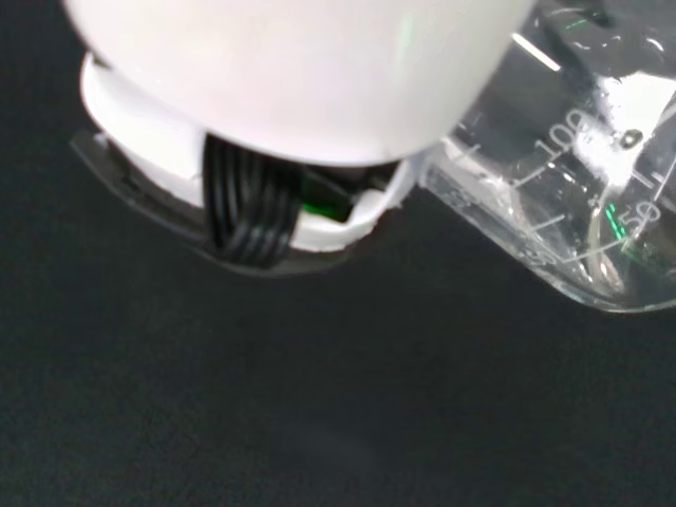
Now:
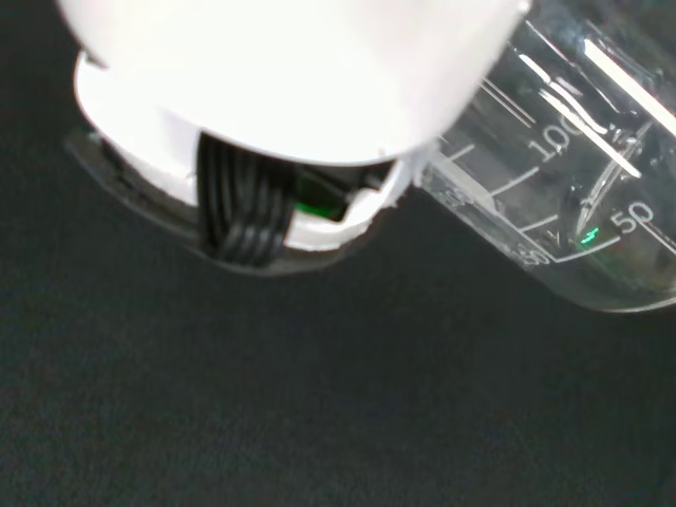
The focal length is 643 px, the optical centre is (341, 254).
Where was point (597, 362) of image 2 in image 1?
out of view
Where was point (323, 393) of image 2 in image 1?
[389, 463]
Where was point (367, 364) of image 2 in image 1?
[437, 429]
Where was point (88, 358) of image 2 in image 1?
[141, 430]
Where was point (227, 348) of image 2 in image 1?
[280, 414]
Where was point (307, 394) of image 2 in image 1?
[371, 465]
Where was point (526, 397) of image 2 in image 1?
[647, 464]
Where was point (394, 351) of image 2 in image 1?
[468, 412]
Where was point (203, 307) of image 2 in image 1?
[253, 372]
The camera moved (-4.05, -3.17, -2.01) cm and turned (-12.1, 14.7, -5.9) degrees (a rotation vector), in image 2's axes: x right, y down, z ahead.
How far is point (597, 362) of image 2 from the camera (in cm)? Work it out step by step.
Match in image 1: out of view, so can't triangulate
Depth by eye ~ 28.9 cm
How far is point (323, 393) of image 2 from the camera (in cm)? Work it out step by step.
Match in image 1: (389, 463)
Lens distortion: small
Corrected for the turn = (389, 463) rotated by (12.1, -14.7, 5.9) degrees = (209, 318)
Parallax in x = 209 - 323 = -114 px
Pixels from centre = 209 - 341 = -132 px
Depth = (focal length * move right - pixels from centre * move ahead) / parallax = (643 * (-4.05) - (-132) * (-2.01)) / (-114) = (-2604.15 - 265.32) / (-114) = -2869.47 / (-114) = 25.2 cm
